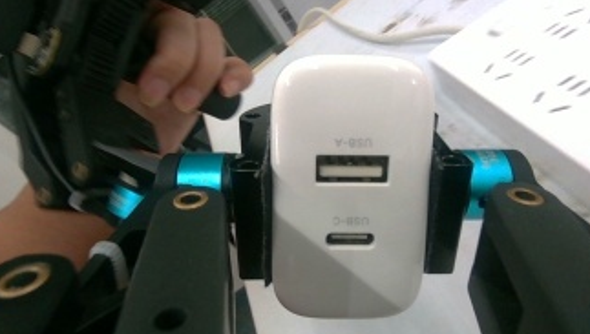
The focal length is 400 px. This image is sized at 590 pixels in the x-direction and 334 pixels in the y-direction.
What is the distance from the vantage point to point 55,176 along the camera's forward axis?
0.535 feet

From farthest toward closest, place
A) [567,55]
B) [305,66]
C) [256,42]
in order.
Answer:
1. [256,42]
2. [567,55]
3. [305,66]

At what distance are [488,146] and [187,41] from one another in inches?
6.75

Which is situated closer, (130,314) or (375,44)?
(130,314)

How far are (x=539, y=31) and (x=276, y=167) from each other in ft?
0.686

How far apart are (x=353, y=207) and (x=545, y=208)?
0.036 meters

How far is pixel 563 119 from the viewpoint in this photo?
0.563ft

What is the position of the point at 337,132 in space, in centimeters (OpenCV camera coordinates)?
(0.9, -0.7, 8.3)

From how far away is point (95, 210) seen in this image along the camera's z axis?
15.4cm

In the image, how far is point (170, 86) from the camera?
0.183 metres

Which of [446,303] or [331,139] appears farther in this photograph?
[446,303]

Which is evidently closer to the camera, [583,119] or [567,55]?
[583,119]

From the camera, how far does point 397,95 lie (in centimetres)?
8.0

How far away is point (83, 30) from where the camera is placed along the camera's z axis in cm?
15.8

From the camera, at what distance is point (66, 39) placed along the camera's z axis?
0.508ft

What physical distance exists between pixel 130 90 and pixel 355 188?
14.4 cm

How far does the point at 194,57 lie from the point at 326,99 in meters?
0.122

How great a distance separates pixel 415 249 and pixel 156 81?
13.8 cm

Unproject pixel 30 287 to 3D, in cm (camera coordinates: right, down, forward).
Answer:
(-3.8, 1.7, 5.8)

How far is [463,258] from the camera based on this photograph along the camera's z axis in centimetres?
18.8

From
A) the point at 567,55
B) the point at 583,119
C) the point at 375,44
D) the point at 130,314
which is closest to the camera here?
the point at 130,314

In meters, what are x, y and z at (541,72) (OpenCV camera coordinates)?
(0.126, -0.049, 0.198)

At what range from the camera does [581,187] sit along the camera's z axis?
165mm
